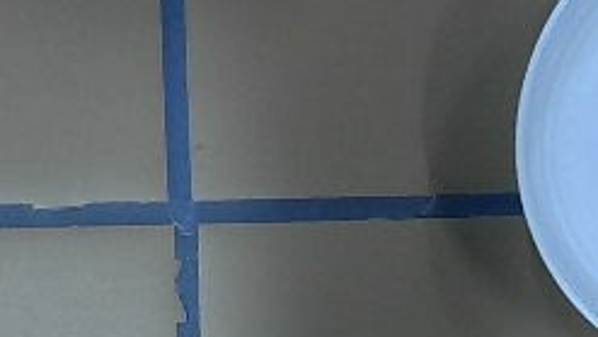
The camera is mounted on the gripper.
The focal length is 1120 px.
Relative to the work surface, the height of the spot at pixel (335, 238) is 0 millimeters.
